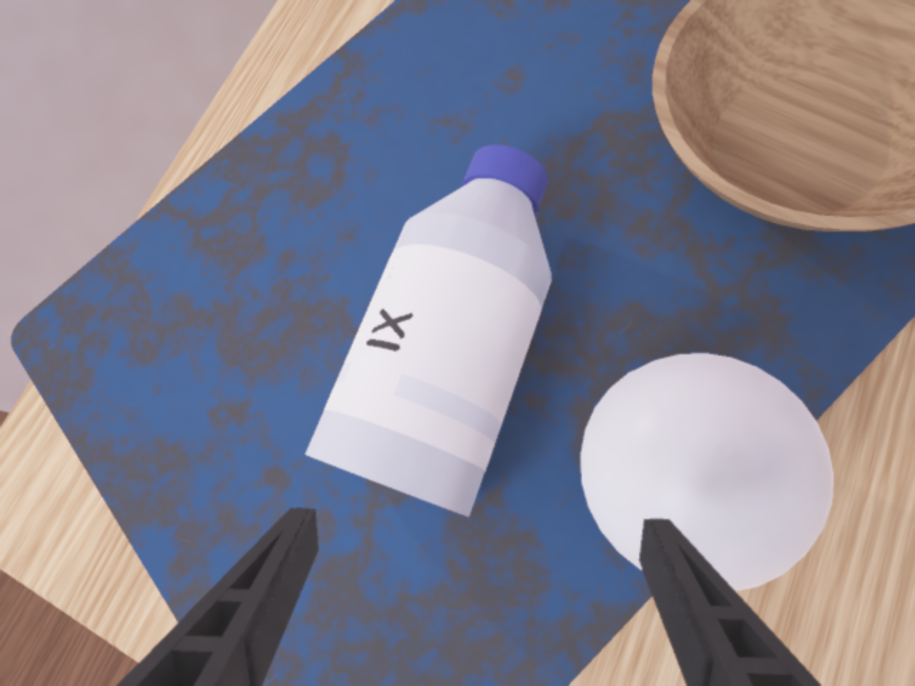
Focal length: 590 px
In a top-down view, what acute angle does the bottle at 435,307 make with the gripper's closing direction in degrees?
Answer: 71
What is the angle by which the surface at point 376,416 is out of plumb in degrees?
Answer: 86
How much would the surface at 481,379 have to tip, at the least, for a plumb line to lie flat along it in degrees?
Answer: 40
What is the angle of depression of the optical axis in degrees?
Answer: 68
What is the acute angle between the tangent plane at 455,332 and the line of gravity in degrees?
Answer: 67
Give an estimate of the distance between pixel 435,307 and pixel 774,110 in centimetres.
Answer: 17.2
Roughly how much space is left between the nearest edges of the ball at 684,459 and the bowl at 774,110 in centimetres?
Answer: 5.1
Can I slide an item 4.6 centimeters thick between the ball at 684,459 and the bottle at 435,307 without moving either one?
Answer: no
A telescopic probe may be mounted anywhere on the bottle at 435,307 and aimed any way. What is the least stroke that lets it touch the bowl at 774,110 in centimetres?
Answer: 4.2
